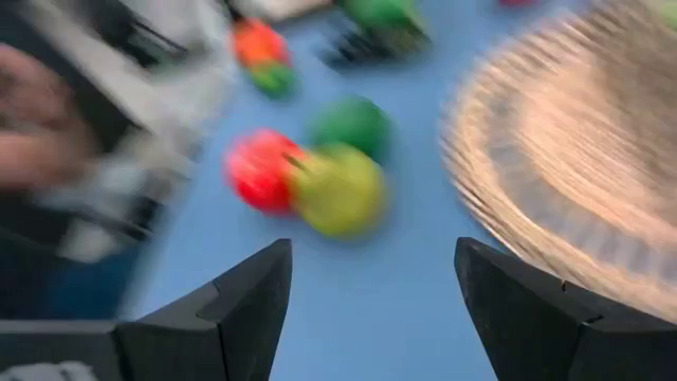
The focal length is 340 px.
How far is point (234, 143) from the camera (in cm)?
46.9
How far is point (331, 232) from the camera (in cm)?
28.1
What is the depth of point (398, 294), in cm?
25.8
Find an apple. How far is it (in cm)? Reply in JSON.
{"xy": [336, 179], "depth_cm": 26.2}
